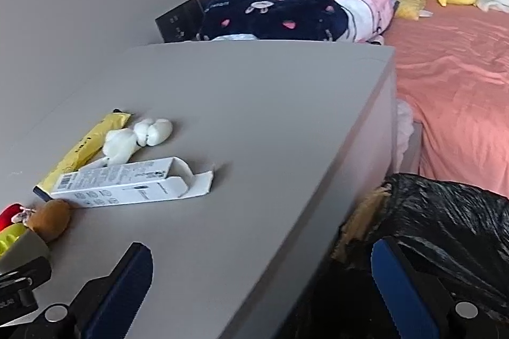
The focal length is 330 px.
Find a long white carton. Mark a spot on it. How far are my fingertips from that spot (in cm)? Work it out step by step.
Where the fingertips would meet: pixel (265, 249), depth ≈ 12.9 cm
Long white carton: pixel (164, 178), depth ≈ 24.1 cm
Ahead = object depth - fingertip depth = 24.1 - 12.9 = 11.2 cm
Right of the fingertips ≈ -7.6 cm
Down from the fingertips ≈ -2.3 cm
Straight-line distance = sqrt(ahead^2 + right^2 + down^2) = sqrt(11.2^2 + (-7.6)^2 + (-2.3)^2) = 13.7 cm
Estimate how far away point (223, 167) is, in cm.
27.1
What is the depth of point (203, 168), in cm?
27.6
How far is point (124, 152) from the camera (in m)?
0.304
